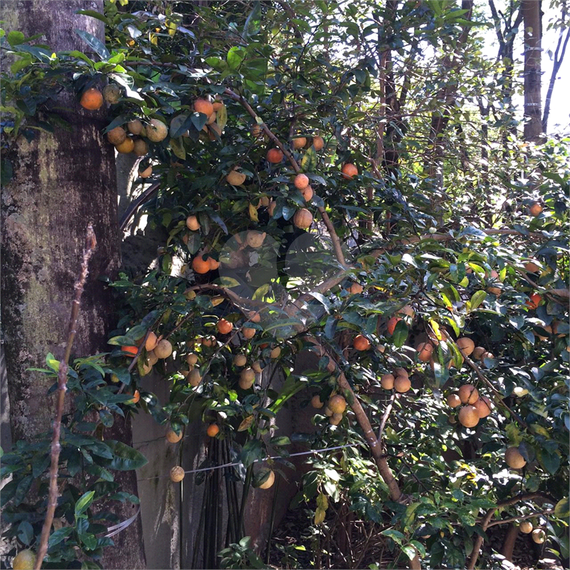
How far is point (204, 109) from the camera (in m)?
1.385
